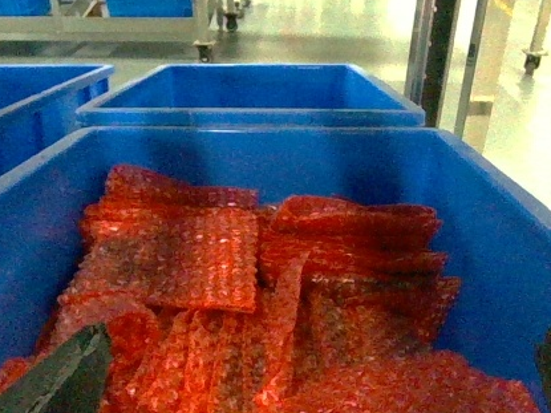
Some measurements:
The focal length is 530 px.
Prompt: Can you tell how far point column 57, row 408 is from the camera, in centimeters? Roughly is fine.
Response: about 8 centimeters

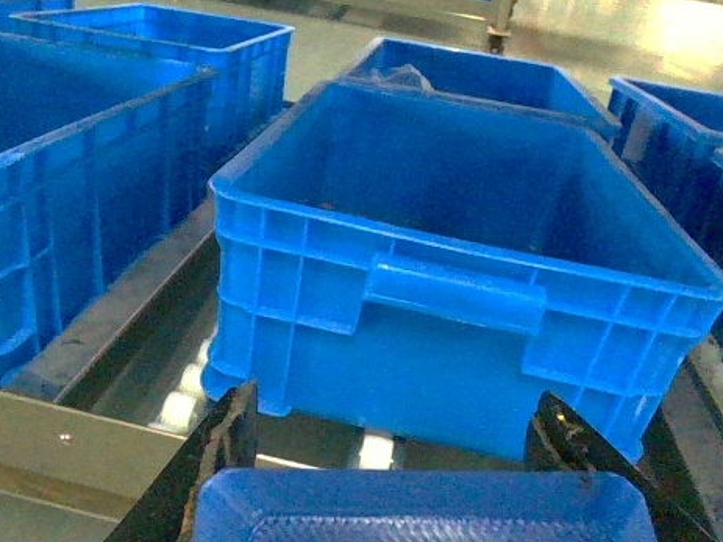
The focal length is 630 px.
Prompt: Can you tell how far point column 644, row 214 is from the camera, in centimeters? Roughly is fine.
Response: about 50 centimeters

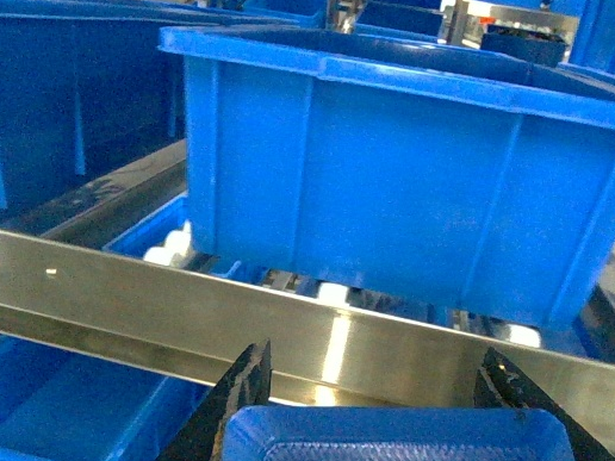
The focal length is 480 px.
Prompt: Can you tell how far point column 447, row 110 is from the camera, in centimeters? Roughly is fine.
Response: about 30 centimeters

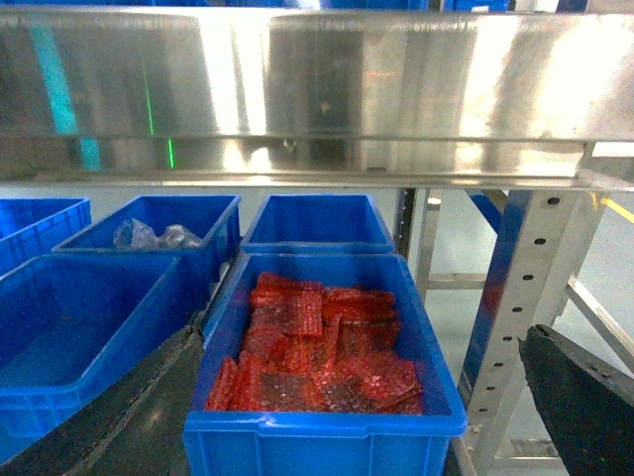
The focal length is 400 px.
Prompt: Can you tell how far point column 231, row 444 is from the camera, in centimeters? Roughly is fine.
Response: about 46 centimeters

